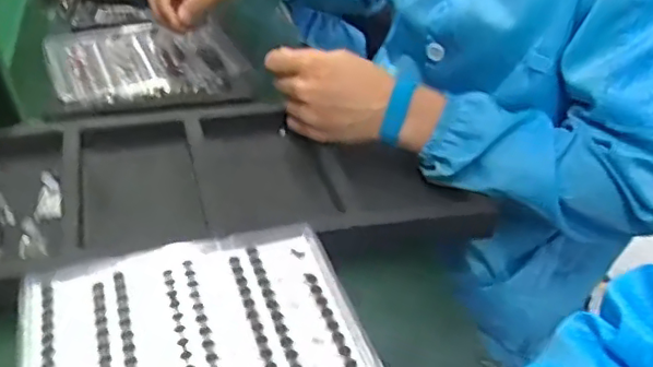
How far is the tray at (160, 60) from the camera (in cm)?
77.1
